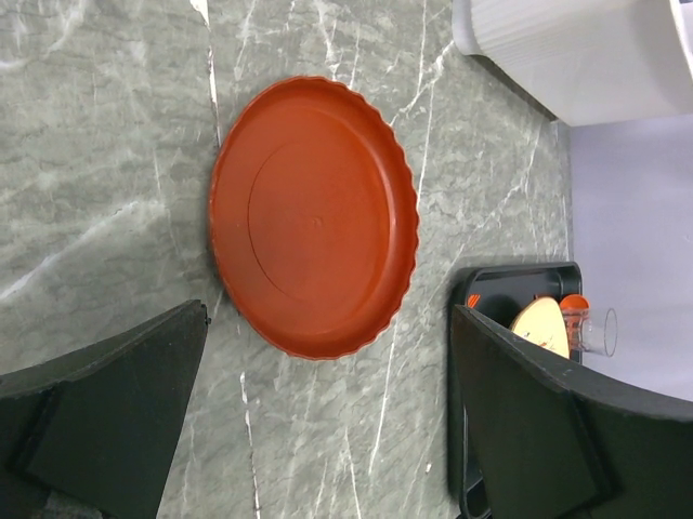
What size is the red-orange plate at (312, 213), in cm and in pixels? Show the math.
Physical size ≈ 17.1 cm
Edges: (313, 77), (313, 358)
Apparent size = 358 − 77 = 281 px
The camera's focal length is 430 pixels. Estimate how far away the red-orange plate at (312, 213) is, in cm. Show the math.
Depth = focal length × physical size ÷ apparent size = 430 × 17.1 ÷ 281 = 26.2 cm
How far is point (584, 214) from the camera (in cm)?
67.5
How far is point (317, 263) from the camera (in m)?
0.279
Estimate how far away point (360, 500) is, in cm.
31.2
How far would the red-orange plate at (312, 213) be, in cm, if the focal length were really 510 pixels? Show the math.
Depth = focal length × physical size ÷ apparent size = 510 × 17.1 ÷ 281 = 31.0 cm
